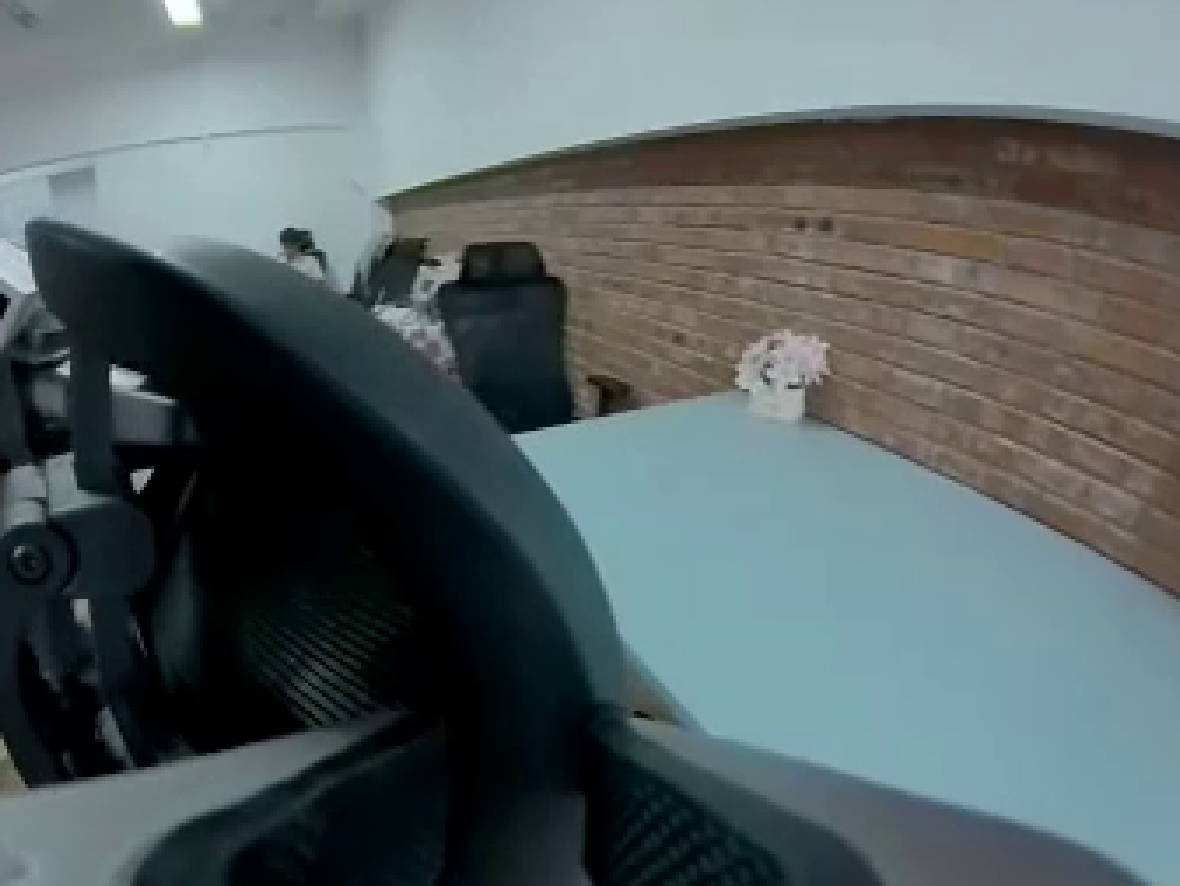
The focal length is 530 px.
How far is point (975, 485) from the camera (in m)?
0.850
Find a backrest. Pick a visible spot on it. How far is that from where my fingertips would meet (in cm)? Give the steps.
Where the fingertips would meet: pixel (490, 706), depth ≈ 10.7 cm
Backrest: pixel (502, 313), depth ≈ 205.4 cm
Forward = object depth - fingertip depth = 205.4 - 10.7 = 194.7 cm
Right of the fingertips ≈ -7.4 cm
Down from the fingertips ≈ -62.9 cm
Straight-line distance = √(forward² + right² + down²) = √(194.7² + (-7.4)² + (-62.9)²) = 204.7 cm
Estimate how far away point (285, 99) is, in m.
4.034
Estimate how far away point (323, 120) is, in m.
4.262
